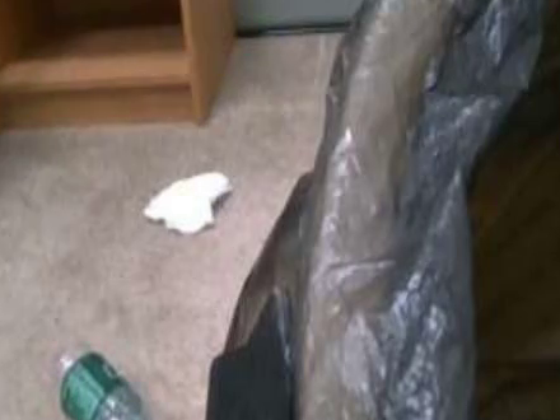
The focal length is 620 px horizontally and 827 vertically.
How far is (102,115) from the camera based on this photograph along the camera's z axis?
1.113m

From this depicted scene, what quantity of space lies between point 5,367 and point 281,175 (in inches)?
17.57

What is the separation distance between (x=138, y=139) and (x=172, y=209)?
0.216 m

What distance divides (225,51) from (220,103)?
0.479ft

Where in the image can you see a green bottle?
(94, 402)

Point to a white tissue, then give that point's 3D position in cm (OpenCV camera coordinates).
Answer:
(190, 203), at (-12.8, -0.6, 88.3)

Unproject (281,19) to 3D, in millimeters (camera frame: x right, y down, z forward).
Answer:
(1, -292, 1341)

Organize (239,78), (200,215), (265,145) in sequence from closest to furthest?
(200,215) < (265,145) < (239,78)

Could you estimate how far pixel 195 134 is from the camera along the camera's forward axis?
105.2 centimetres

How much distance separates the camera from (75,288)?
77.6cm

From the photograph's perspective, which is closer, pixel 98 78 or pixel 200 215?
pixel 200 215

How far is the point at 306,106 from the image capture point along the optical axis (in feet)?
3.619

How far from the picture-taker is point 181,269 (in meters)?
0.792

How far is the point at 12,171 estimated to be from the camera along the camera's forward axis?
995mm

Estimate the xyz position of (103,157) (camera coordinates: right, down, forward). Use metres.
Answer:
(-0.288, -0.063, 1.017)

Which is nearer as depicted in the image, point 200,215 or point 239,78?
point 200,215

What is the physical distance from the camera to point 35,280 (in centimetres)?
78.8

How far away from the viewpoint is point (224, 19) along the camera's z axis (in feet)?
4.034

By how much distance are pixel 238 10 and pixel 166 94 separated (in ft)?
1.052
